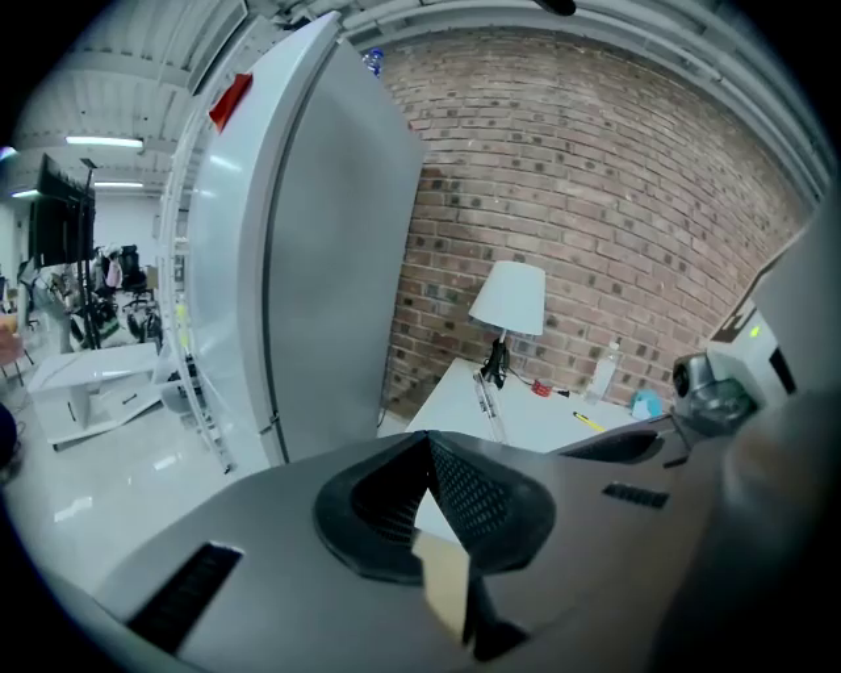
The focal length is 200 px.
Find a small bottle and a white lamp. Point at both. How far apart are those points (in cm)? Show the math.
Small bottle: at (606, 366), depth ≈ 51.5 cm
White lamp: at (513, 297), depth ≈ 47.0 cm
Offset across the image ≈ 43.4 cm
Depth offset = 51.5 - 47.0 = 4.5 cm
Distance = √(offset across the image² + depth offset²) = √(43.4² + 4.5²) = 43.6 cm
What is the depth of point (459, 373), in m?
0.625
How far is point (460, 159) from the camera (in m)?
0.601
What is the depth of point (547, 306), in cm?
61.3
